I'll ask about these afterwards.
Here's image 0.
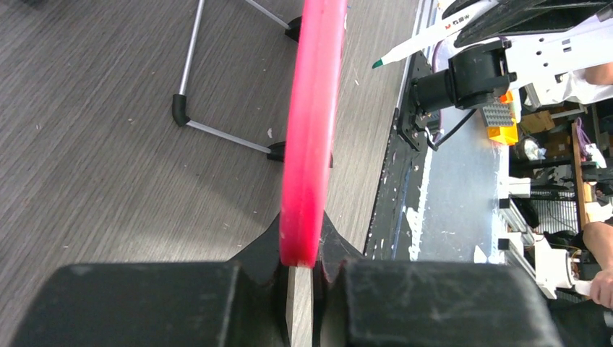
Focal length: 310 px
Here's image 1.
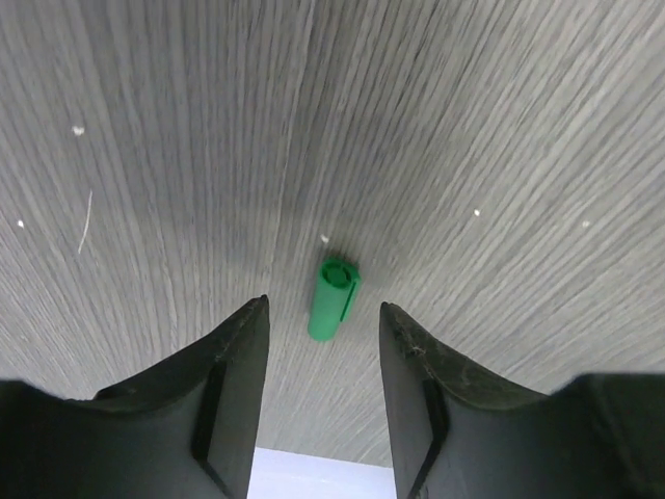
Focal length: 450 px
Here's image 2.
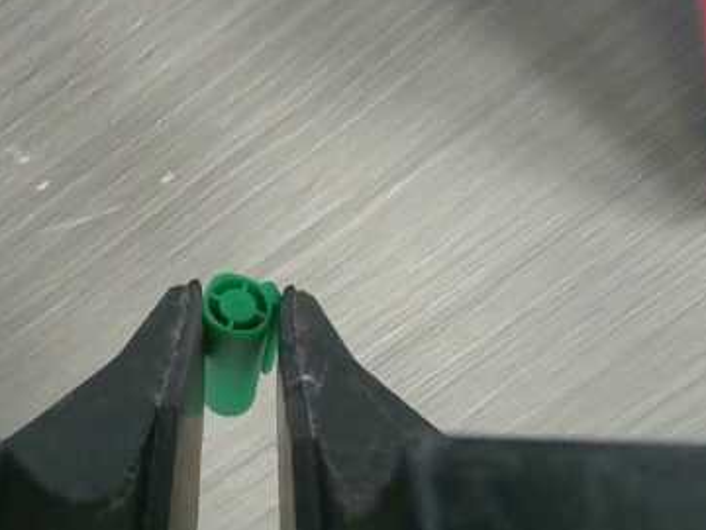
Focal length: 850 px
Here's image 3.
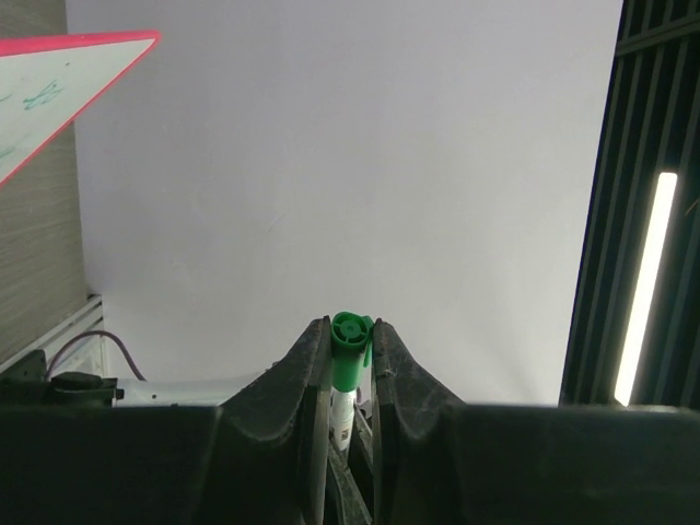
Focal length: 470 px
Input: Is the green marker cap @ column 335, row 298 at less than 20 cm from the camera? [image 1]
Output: Yes
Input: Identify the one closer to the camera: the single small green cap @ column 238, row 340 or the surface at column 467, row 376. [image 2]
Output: The single small green cap @ column 238, row 340
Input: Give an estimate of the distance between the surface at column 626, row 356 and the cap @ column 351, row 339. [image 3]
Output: 278.0 cm
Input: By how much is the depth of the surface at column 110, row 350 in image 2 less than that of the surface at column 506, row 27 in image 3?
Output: 40.0 cm
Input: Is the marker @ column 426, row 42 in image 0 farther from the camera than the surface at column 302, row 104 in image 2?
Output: No
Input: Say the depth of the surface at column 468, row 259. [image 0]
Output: 64.5 cm
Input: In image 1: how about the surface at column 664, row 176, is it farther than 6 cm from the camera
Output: Yes
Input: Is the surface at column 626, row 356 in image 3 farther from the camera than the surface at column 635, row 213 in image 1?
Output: Yes
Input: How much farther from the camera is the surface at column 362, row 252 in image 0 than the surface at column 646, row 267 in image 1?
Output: 26.5 cm
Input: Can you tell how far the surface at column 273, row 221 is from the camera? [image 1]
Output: 13.8 cm
